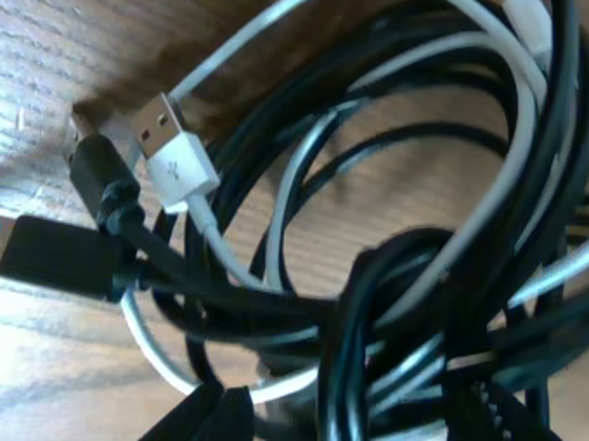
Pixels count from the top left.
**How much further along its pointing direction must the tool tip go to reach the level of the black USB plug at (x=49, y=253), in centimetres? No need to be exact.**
About 3 centimetres along the axis.

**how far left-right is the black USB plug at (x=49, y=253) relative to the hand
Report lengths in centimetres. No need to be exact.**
Probably 6 centimetres to the left.

